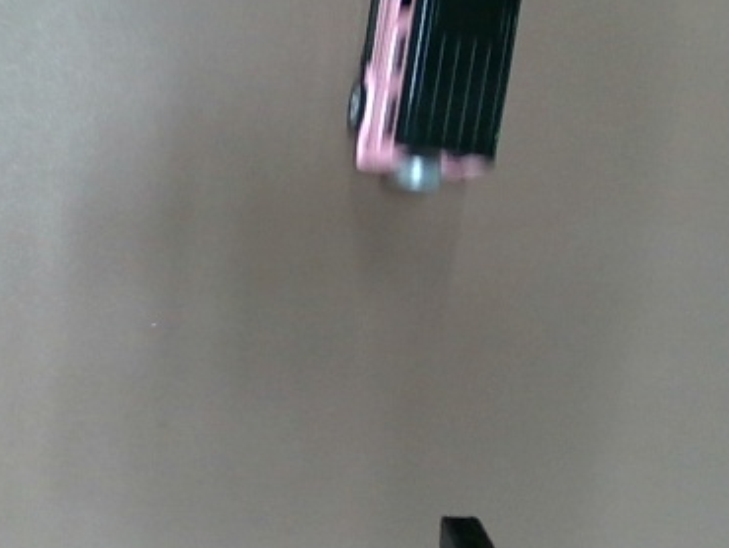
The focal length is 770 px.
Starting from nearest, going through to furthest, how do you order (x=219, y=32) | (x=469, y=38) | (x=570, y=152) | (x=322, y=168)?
(x=469, y=38), (x=219, y=32), (x=322, y=168), (x=570, y=152)

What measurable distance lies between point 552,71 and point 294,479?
0.722 feet

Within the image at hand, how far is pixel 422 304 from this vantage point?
1.174ft

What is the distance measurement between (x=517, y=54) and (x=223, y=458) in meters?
0.224

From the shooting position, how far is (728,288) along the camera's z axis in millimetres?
403

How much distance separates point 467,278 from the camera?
1.187 ft

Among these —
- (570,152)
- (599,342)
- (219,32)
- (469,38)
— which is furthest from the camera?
(599,342)

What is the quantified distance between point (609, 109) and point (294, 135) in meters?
0.149

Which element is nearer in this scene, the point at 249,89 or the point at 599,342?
the point at 249,89

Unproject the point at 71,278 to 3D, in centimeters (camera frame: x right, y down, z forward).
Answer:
(-12.3, 0.2, 30.9)

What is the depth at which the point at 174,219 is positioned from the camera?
31.7 cm

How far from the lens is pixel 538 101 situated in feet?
1.162

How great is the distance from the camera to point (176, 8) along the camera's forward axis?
300mm

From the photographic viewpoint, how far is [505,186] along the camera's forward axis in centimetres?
35.8

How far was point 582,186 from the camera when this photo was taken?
0.369 m

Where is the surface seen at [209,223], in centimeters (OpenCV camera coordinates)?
(-6.7, -2.2, 32.2)

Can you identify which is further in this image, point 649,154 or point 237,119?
point 649,154

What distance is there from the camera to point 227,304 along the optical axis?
1.087ft

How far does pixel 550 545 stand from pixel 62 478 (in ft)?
0.798

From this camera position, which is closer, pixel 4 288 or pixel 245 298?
pixel 4 288

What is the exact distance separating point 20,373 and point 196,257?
0.294 ft

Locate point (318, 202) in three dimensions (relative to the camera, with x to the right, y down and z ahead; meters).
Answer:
(-0.021, -0.032, 0.334)

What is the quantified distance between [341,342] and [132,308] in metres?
0.095
